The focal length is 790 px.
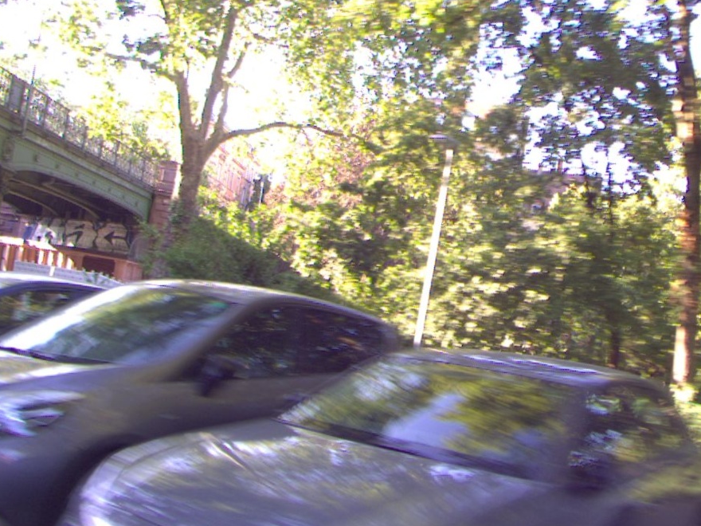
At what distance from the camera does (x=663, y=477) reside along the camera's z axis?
3.89m

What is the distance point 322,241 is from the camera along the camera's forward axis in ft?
60.7

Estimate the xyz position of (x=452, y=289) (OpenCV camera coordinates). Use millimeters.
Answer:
(1863, 468, 14190)

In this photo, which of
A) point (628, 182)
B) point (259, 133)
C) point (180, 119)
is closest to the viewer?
point (628, 182)

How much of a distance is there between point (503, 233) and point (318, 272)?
18.7ft

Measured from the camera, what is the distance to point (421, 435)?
15.9 ft

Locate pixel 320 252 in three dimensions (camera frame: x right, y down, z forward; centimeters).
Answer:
(-63, -23, 1847)

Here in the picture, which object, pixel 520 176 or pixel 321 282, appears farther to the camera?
pixel 321 282

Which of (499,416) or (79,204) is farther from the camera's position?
(79,204)

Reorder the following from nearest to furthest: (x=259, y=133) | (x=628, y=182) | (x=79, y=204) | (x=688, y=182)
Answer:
(x=688, y=182)
(x=628, y=182)
(x=259, y=133)
(x=79, y=204)

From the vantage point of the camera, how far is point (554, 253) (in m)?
13.3

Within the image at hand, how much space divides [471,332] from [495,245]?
160cm

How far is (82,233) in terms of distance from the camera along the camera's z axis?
44521 millimetres

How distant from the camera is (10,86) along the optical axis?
2791cm

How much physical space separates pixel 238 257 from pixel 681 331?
13.2 metres

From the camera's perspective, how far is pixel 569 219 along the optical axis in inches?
585

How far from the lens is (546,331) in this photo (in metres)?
15.9

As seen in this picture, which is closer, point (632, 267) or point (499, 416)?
point (499, 416)

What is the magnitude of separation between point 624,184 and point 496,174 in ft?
11.6

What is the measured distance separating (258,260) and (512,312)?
10.3m

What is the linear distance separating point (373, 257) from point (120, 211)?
101 feet

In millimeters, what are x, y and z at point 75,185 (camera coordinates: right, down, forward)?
(-10686, -2861, 33162)

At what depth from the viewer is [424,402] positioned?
481 cm
